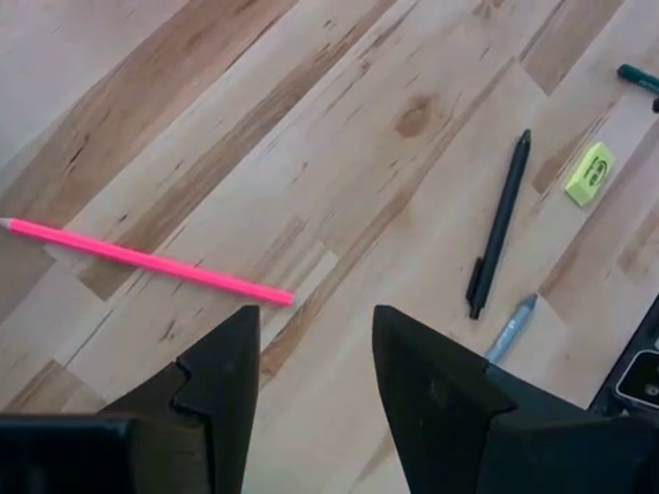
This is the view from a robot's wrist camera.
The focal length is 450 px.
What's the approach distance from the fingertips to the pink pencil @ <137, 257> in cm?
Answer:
13.8 centimeters
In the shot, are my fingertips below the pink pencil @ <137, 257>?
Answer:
yes
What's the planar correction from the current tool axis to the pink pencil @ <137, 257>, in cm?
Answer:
9.3 centimeters left / 3.4 centimeters down
